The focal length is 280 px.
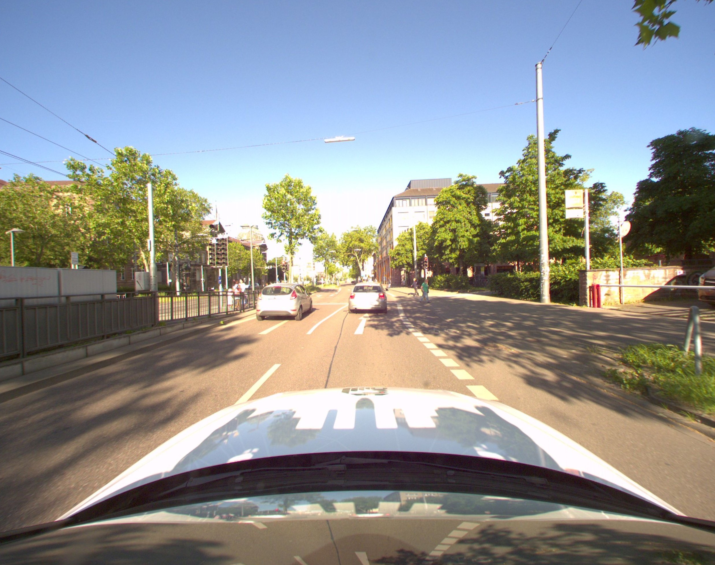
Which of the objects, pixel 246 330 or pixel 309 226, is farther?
pixel 309 226

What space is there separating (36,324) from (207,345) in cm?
282

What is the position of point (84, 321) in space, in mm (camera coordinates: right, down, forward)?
(-5277, 747, 5478)

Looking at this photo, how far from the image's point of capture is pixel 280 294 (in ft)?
39.1

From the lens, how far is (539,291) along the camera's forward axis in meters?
15.6

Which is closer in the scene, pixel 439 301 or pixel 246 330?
pixel 246 330

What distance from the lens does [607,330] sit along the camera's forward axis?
707cm

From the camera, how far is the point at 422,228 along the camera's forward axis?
43893 mm

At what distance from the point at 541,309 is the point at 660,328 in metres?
4.83

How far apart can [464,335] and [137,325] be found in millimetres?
8296

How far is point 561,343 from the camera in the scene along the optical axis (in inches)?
243

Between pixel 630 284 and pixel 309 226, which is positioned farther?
pixel 309 226

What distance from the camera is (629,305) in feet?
35.9

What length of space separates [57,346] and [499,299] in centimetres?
1813

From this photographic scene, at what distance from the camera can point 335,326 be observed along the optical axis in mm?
9482

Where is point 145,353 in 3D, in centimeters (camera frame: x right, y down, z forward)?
(-454, 150, 606)

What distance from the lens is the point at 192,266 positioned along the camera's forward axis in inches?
2688

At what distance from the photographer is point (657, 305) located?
10.6 meters

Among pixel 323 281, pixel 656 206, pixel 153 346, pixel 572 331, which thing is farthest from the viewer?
pixel 323 281

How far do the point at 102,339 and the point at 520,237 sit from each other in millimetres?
18828

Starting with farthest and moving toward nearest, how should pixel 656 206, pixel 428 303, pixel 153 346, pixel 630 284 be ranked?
pixel 656 206, pixel 428 303, pixel 630 284, pixel 153 346

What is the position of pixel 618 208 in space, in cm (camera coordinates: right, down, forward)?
(3523, -988, 3715)

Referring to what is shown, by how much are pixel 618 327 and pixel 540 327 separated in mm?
1776
